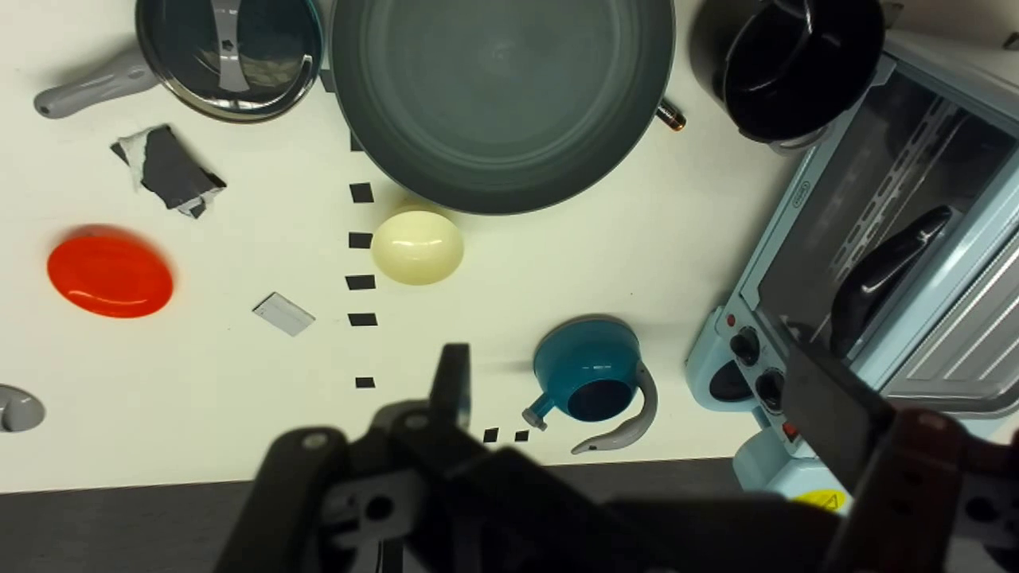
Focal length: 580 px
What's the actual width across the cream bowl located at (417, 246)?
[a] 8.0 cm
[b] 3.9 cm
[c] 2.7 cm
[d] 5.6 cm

a

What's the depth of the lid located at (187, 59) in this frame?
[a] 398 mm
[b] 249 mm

a

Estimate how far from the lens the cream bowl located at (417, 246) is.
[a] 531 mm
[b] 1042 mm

a

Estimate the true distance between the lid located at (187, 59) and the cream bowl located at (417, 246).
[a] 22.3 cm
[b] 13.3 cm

a

